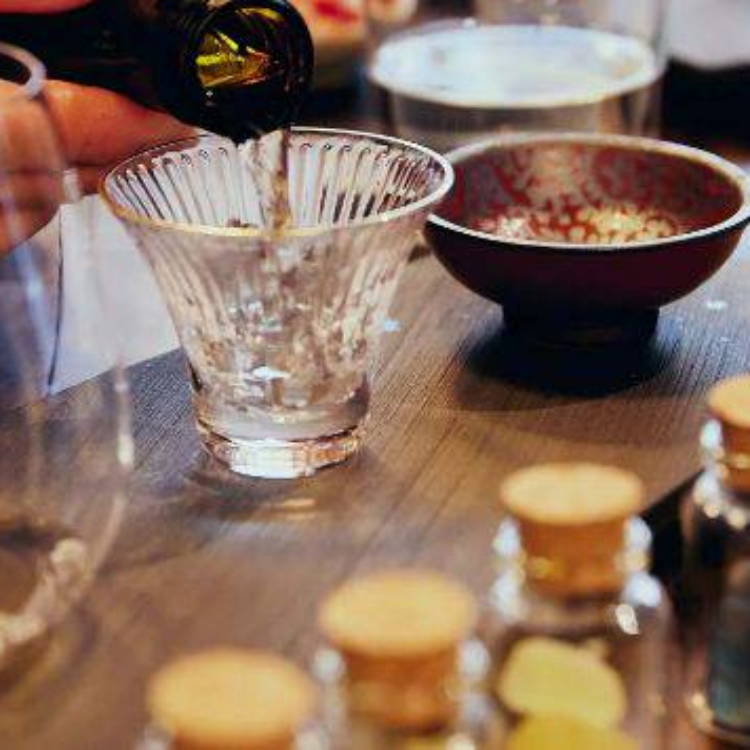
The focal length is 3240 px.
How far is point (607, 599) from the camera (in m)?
0.533
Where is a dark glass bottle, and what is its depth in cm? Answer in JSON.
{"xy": [108, 34], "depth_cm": 67.5}
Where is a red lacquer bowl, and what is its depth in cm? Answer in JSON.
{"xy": [588, 228], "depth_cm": 70.8}
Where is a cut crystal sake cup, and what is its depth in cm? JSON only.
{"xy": [279, 281], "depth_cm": 62.2}
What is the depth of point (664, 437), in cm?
63.6
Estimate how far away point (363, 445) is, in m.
0.641
